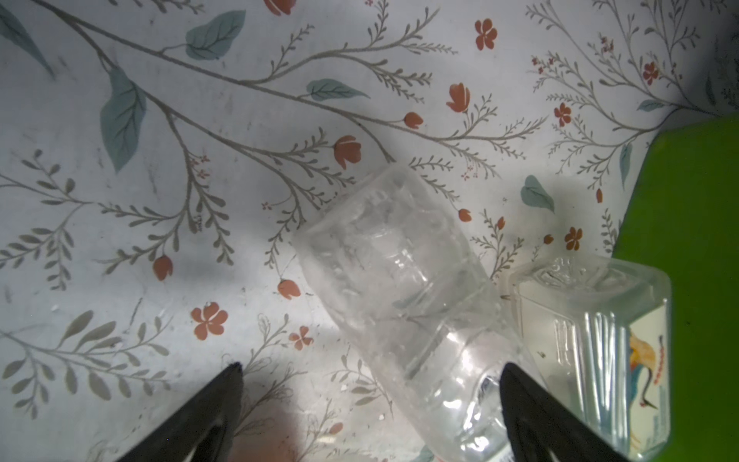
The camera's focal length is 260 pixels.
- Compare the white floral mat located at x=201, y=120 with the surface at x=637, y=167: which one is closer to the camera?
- That's the white floral mat located at x=201, y=120.
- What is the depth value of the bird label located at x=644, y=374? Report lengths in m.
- Around 0.123 m.
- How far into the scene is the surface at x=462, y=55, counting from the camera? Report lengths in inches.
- Somewhere near 6.0 in.
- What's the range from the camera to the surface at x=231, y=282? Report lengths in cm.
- About 12.8 cm from the camera.
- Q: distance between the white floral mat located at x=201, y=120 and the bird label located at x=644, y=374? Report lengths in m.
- Estimated: 0.237 m.
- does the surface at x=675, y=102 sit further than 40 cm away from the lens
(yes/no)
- no
